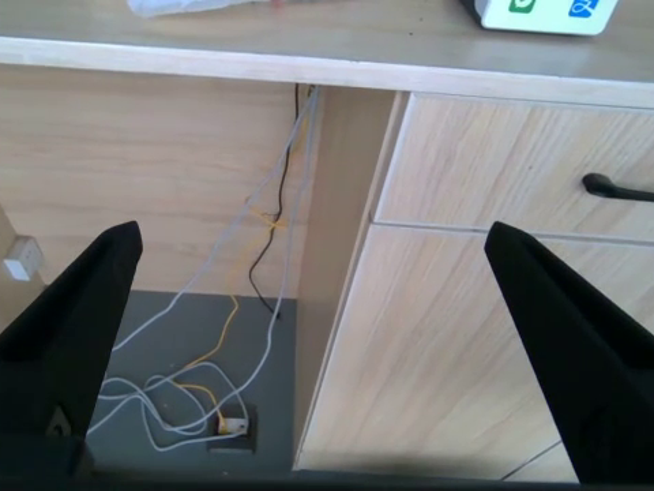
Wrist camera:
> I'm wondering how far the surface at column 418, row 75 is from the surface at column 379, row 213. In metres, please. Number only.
0.120
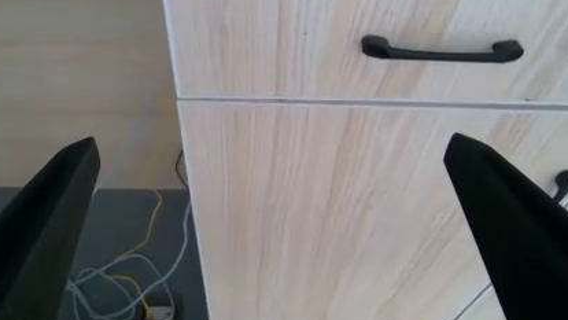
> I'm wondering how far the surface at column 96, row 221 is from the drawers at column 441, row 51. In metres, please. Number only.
1.216
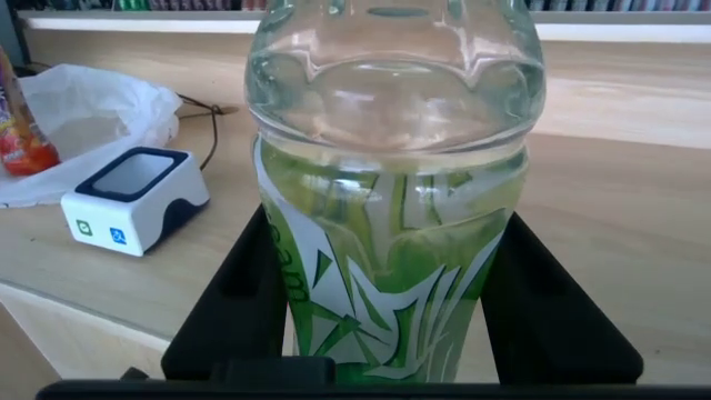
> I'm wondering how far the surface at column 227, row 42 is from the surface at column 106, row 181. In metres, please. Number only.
0.460
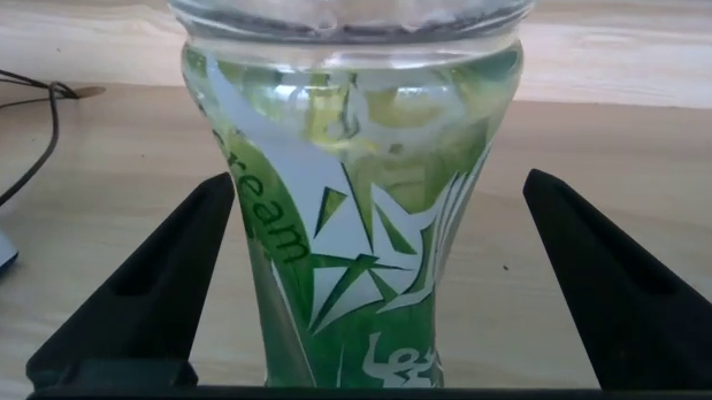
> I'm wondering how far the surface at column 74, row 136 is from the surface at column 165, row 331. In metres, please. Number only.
0.449
